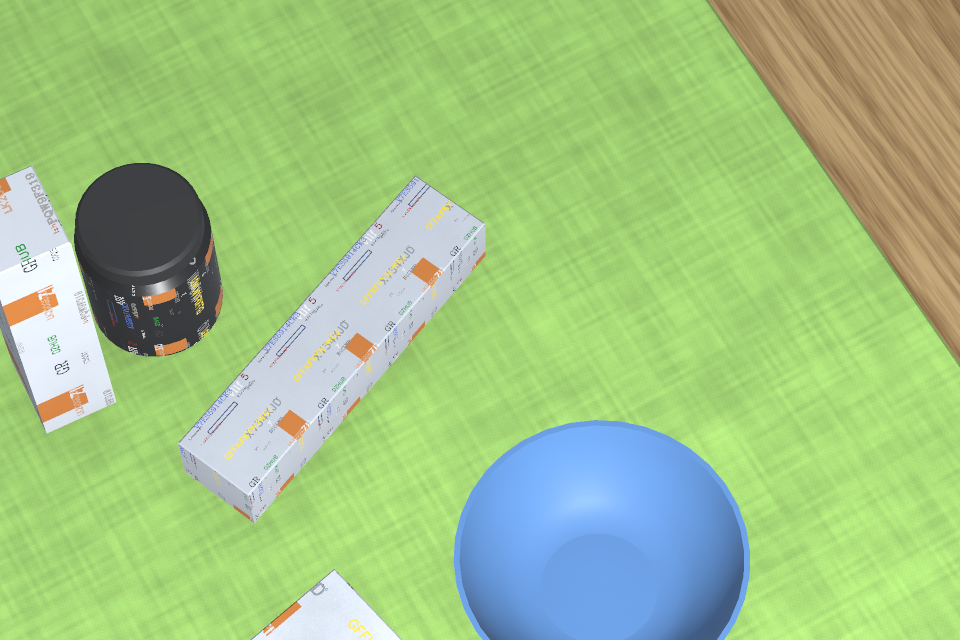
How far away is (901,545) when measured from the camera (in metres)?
1.569

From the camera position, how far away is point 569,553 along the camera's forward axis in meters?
1.564

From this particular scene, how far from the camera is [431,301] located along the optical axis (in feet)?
5.272

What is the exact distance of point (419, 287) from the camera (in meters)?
1.589

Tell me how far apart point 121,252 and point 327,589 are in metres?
0.200

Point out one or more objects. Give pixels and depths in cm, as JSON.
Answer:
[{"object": "jar", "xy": [148, 259], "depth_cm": 153.0}]

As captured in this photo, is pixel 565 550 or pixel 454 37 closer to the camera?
pixel 565 550

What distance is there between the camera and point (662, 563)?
1561 millimetres

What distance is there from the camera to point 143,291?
154.2 centimetres

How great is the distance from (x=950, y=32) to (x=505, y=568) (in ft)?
3.841

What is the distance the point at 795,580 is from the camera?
1562 millimetres

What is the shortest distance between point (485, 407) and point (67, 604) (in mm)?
242

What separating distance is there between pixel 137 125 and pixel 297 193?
0.326 feet

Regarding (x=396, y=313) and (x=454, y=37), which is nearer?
(x=396, y=313)

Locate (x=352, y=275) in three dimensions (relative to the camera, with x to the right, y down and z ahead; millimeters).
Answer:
(-67, -23, 1593)

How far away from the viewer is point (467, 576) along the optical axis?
4.991ft

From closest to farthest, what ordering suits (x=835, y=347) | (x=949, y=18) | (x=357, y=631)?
(x=357, y=631) < (x=835, y=347) < (x=949, y=18)

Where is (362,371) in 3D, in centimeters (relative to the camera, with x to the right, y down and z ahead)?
(-6.1, 2.7, 157.8)
